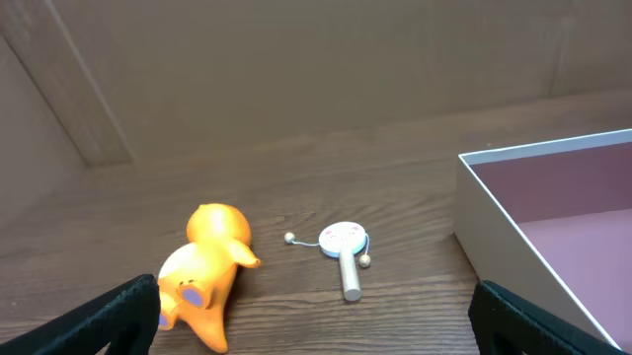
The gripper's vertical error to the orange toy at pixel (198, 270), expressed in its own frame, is 10.1 cm down.
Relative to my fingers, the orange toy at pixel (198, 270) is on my left.
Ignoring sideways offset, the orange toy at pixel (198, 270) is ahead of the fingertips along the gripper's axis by 12.0 cm.
